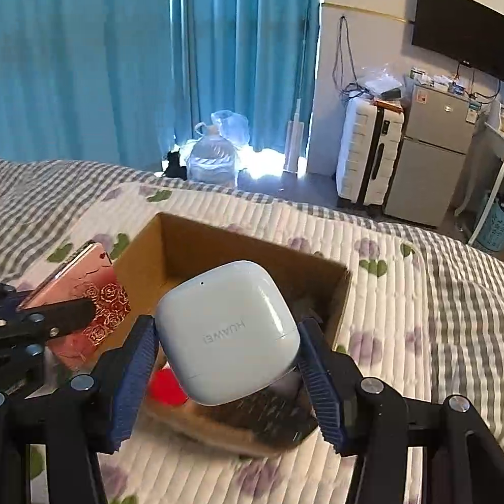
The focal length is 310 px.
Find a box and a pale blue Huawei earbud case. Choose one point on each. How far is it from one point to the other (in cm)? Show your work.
Box: at (187, 234), depth: about 35.3 cm
Pale blue Huawei earbud case: at (228, 331), depth: about 10.3 cm
Offset across the image: about 5.9 cm
Depth offset = 35.3 - 10.3 = 25.0 cm
Distance = sqrt(offset across the image^2 + depth offset^2) = sqrt(5.9^2 + 25.0^2) = 25.7 cm
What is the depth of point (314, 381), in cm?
8.9
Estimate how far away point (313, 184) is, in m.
2.026
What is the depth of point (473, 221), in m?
1.640
